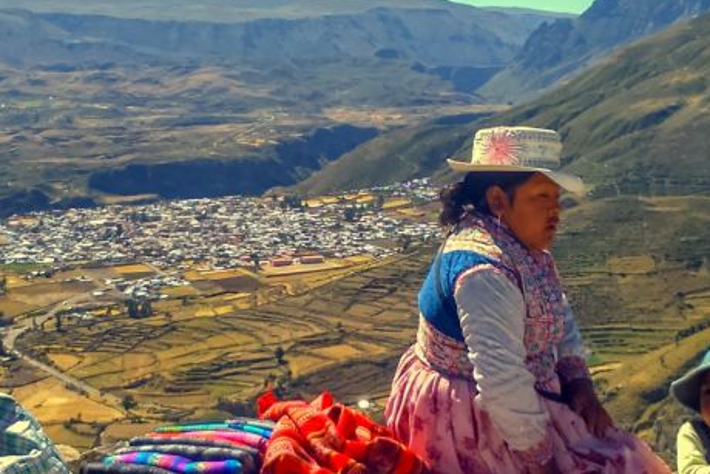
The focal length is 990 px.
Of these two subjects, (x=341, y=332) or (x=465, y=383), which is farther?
(x=341, y=332)

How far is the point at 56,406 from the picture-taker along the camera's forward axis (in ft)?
142

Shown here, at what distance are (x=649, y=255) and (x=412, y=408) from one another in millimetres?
76811

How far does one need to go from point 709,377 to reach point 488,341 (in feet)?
4.54

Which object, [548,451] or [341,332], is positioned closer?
[548,451]

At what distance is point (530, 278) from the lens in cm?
491

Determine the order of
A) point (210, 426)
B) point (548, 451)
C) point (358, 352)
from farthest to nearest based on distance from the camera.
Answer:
point (358, 352)
point (210, 426)
point (548, 451)

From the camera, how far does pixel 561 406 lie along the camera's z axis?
4.97 m

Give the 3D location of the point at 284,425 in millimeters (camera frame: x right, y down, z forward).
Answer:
(-377, 1012, 5256)

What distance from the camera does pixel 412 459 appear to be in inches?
198

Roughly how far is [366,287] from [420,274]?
6586 millimetres

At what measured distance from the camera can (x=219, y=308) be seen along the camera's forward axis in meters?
66.1

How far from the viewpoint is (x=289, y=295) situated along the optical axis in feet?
230

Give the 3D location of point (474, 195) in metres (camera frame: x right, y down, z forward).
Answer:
(0.62, -0.21, 5.12)

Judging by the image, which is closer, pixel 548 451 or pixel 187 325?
pixel 548 451

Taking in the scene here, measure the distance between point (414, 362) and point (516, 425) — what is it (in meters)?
0.88

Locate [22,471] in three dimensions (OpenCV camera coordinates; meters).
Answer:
(-2.04, 1.44, 5.99)

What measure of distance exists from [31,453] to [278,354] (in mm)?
49441

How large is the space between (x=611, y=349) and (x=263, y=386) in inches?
944

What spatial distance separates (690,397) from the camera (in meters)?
5.31

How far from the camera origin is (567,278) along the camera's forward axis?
7502 cm

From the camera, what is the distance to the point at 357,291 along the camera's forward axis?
71.1 metres

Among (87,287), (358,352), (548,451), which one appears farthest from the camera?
(87,287)
